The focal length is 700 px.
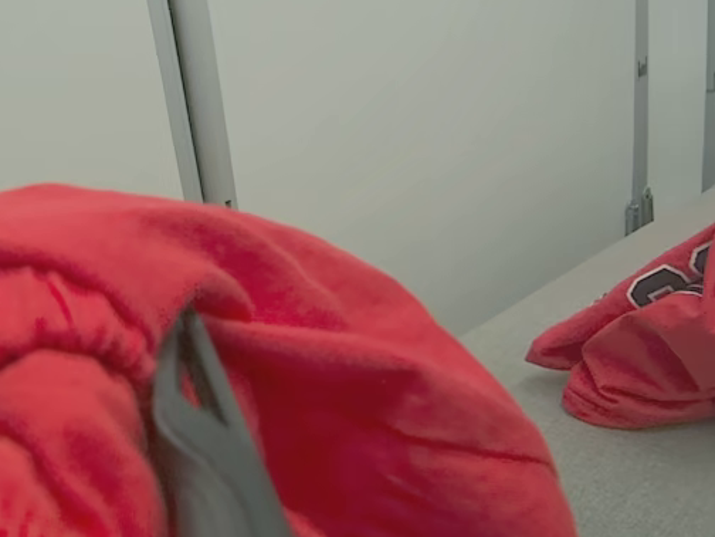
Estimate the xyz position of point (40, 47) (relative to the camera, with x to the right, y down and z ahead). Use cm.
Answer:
(-29.2, -21.2, 60.5)

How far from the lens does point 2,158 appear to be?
59.2cm

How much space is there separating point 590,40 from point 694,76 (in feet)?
0.734

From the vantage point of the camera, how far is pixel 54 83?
0.621 meters

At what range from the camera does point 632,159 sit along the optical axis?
1.615 m

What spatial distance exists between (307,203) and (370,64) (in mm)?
209

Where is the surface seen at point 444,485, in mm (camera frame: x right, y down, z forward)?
(14, 35, 120)

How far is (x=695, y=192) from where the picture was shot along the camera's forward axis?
1564 millimetres

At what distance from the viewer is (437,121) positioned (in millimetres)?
1095

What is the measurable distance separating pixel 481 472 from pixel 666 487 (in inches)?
17.68

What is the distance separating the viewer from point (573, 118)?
4.599 ft

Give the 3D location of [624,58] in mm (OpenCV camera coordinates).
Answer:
(496, -403, 1509)

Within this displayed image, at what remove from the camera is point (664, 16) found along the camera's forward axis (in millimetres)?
1477

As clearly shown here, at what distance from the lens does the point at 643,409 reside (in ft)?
1.845

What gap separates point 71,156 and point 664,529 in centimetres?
56.1

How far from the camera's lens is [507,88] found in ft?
4.001

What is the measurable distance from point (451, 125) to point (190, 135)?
0.482m

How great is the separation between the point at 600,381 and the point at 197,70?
49.0cm
